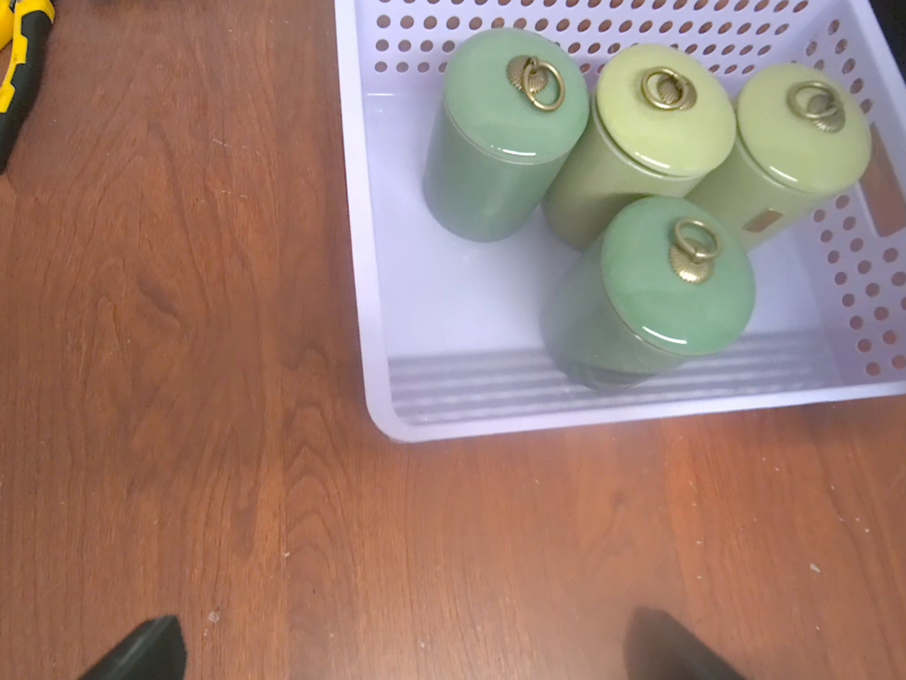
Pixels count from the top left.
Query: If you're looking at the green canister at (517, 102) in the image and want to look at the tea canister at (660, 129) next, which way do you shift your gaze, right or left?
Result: right
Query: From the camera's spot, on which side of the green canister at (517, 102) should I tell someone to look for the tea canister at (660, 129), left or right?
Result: right
